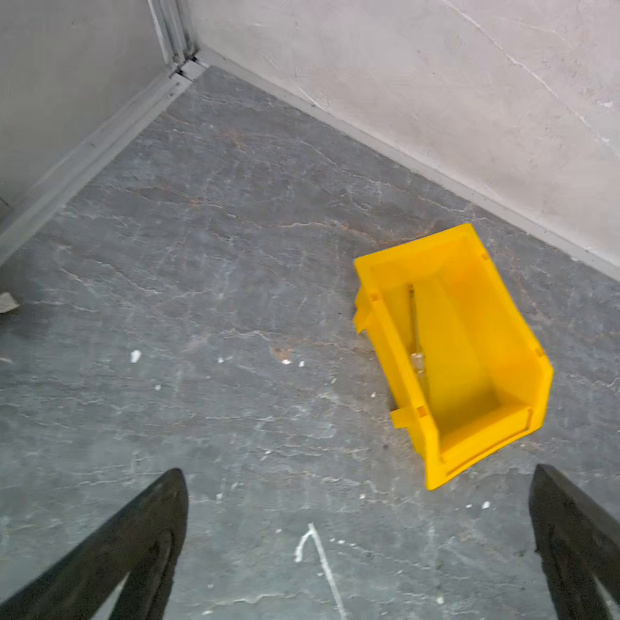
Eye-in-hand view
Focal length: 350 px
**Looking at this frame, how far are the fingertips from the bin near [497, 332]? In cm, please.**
About 25.3 cm

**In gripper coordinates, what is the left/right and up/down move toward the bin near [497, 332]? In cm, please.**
12.8 cm to the right, then 7.7 cm down

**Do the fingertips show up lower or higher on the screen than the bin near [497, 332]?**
Lower

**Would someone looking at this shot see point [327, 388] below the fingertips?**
No

